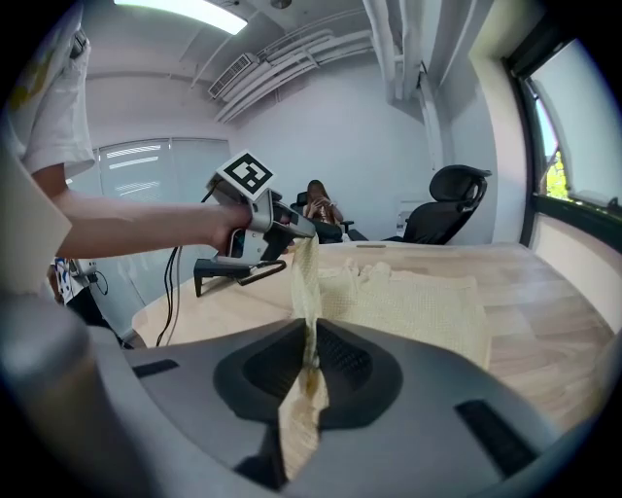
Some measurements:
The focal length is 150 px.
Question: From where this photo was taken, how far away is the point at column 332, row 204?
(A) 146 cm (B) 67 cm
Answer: (A)

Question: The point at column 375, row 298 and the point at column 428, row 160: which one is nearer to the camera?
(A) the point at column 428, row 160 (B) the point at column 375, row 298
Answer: (B)

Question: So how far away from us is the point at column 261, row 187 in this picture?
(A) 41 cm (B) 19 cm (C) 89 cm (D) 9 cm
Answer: (B)

